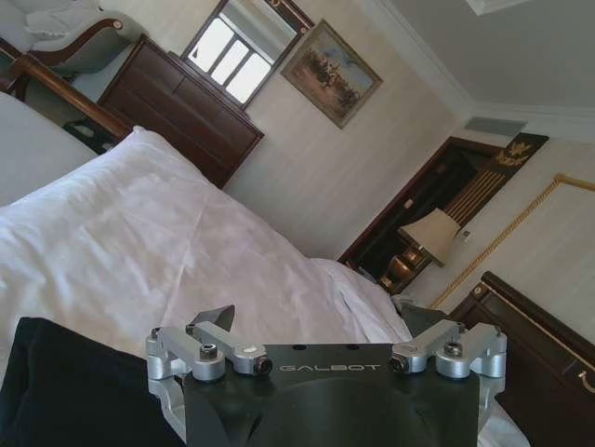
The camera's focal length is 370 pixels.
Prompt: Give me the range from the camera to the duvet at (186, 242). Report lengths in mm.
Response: I'd estimate 934 millimeters.

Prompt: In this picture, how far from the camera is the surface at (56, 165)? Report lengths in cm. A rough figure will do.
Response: The depth is 117 centimeters.

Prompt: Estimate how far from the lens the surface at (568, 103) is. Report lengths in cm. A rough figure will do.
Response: Its depth is about 264 centimeters.

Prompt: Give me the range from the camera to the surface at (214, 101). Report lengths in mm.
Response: Somewhere near 2884 millimeters.

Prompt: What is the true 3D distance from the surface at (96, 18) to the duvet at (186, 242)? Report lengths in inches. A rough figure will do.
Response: 88 inches

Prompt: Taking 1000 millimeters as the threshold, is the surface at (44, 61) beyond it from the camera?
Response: Yes.

